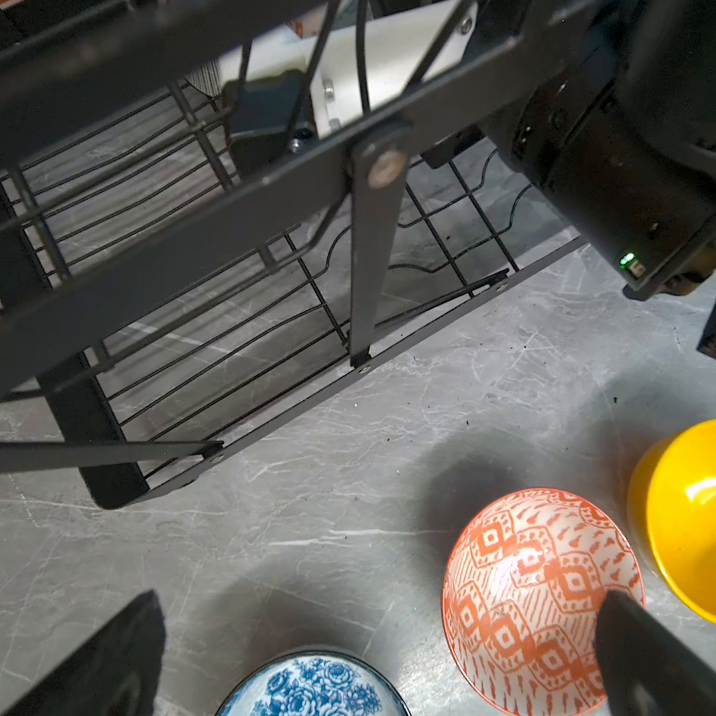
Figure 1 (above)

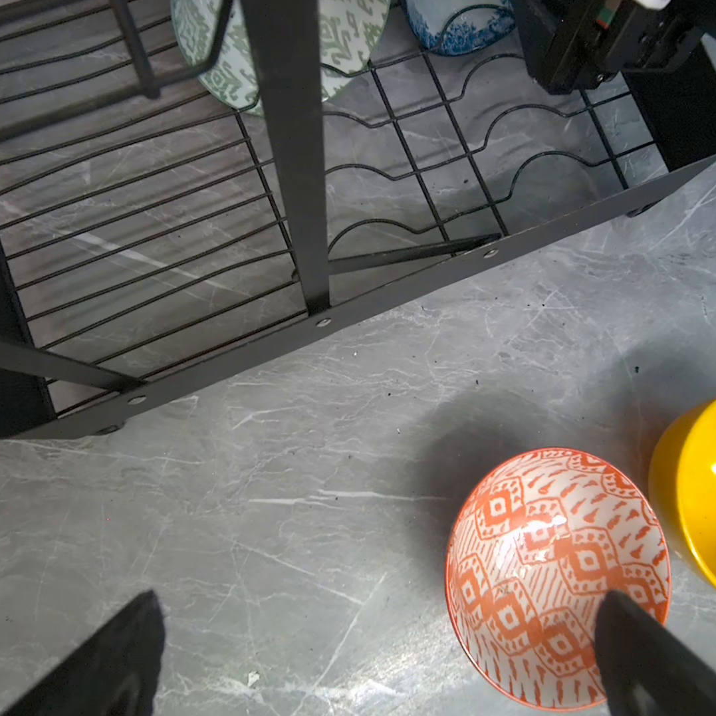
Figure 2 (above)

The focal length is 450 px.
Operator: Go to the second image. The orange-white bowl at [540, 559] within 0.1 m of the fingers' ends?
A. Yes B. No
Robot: B
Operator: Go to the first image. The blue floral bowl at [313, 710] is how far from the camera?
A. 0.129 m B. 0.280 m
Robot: B
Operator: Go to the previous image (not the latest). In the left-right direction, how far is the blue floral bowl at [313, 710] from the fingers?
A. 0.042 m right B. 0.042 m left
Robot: B
